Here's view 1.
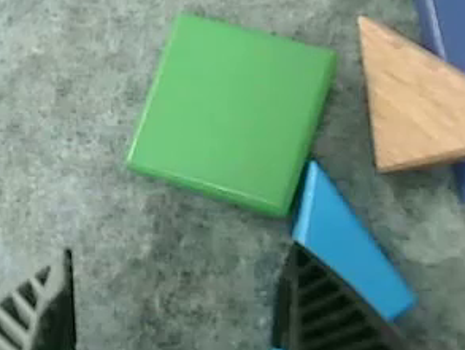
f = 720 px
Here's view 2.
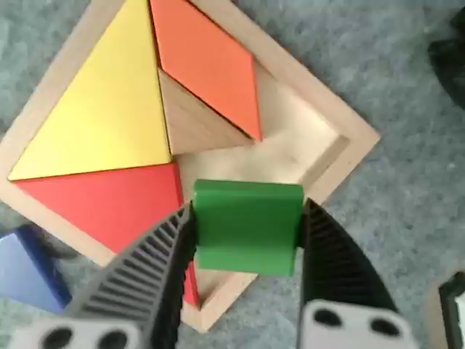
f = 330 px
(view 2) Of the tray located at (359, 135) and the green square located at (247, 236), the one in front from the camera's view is the green square.
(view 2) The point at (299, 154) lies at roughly 5.6 inches from the camera.
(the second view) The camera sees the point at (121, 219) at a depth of 5.4 inches.
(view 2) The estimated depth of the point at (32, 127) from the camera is 5.1 inches.
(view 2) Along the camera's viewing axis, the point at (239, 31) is 4.8 inches out.
